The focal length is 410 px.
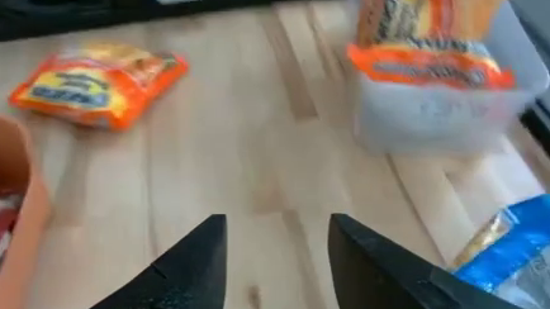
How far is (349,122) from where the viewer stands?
0.398 metres

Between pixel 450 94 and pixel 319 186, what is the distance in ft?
0.400

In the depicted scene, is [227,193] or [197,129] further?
[197,129]

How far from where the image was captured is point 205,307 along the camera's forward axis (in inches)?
2.91

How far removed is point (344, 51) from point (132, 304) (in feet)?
1.435

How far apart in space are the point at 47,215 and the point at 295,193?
0.204m

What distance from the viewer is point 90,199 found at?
0.339 m

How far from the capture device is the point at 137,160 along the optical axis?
36.6cm

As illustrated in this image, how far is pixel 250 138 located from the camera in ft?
1.255

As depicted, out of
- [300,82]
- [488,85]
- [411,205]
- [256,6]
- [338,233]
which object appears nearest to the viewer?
[338,233]

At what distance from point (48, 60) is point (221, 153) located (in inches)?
8.34

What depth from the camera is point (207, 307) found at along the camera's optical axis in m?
0.075

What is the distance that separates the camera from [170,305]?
2.37 inches

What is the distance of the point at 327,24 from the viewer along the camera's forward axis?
19.50 inches

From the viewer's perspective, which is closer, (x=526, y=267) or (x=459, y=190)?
(x=526, y=267)

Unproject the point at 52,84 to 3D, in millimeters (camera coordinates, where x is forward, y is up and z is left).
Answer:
(383, 68, 213)

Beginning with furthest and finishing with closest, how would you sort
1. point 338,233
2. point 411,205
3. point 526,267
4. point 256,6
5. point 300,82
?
point 256,6
point 300,82
point 411,205
point 526,267
point 338,233

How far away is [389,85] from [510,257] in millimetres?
164

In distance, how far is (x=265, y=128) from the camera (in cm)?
39.1

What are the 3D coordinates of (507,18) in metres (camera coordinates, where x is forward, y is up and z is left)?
(0.365, 0.116, -0.198)

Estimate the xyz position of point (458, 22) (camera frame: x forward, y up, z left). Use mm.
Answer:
(349, 108, -149)

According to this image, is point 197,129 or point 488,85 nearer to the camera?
point 488,85

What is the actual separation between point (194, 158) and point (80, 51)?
0.577ft
